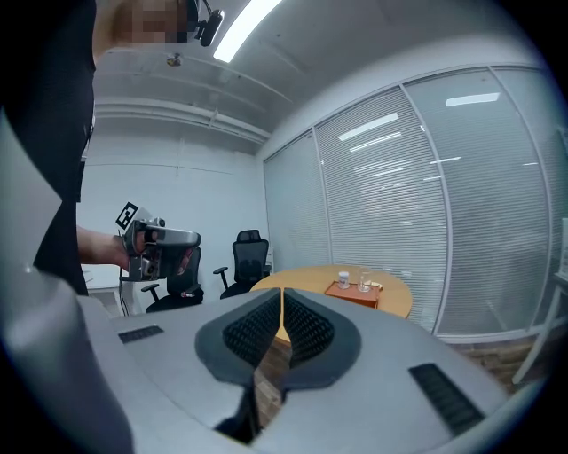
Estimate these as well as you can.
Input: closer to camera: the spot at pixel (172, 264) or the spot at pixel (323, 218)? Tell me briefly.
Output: That's the spot at pixel (172, 264).
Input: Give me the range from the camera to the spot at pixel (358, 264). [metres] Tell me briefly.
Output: 1.17 m from the camera.
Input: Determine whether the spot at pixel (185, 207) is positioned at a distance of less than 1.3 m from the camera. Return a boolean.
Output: False
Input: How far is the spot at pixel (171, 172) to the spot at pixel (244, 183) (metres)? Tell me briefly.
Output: They're about 1.16 m apart.
